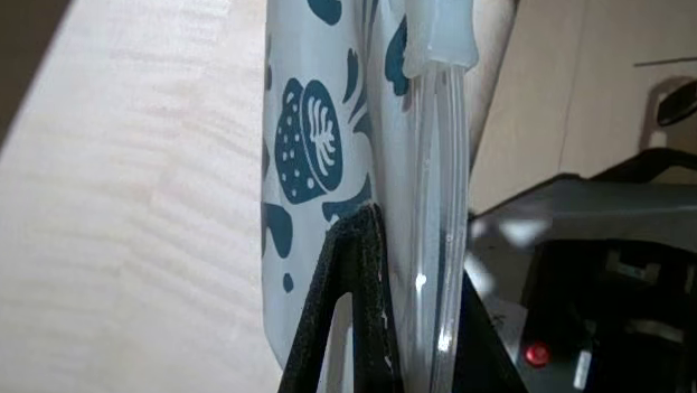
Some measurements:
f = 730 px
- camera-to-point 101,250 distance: 31.4 centimetres
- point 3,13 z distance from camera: 36.0 centimetres
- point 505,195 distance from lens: 112.2 centimetres
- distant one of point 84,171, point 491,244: Point 491,244
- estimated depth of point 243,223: 31.7 centimetres
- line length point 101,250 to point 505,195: 87.9 centimetres
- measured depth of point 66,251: 31.4 centimetres
